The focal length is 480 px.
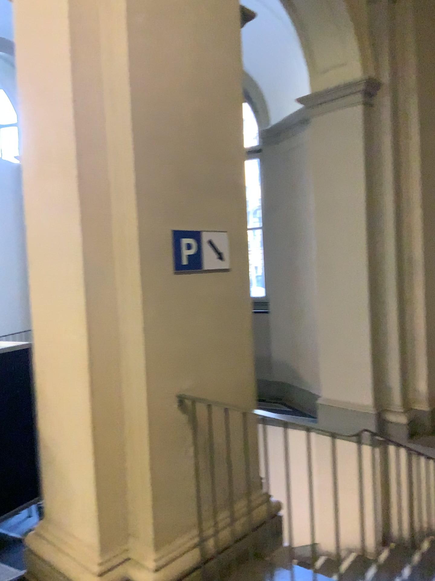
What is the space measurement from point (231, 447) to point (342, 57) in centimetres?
353

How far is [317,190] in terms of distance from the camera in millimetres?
4637

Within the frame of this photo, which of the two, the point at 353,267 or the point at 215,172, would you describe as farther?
the point at 353,267

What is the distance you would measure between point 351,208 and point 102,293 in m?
2.85

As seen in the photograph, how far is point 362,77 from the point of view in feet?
14.0

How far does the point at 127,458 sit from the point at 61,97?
1.74 metres

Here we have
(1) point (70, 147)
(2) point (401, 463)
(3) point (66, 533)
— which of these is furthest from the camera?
(2) point (401, 463)

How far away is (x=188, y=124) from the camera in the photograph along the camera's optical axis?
8.32 ft

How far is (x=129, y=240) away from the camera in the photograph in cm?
227

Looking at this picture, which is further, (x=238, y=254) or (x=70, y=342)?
(x=238, y=254)

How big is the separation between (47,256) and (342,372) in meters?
3.13

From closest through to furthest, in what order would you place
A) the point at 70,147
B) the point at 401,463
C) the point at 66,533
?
the point at 70,147, the point at 66,533, the point at 401,463

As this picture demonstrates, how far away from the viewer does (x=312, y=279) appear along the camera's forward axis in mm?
4719

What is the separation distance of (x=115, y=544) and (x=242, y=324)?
51.4 inches

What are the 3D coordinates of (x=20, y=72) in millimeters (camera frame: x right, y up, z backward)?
(-1012, 1089, -2486)

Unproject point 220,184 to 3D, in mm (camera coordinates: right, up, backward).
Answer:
(18, 563, -2709)

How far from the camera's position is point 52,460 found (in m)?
2.49

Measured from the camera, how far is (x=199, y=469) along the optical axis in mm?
2559

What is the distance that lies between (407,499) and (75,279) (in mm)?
3571

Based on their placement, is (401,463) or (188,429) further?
(401,463)

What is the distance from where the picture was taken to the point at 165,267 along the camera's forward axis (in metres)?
2.41

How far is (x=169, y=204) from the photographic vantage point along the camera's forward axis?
243cm

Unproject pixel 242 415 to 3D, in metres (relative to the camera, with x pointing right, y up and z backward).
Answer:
(0.15, -0.77, -2.83)
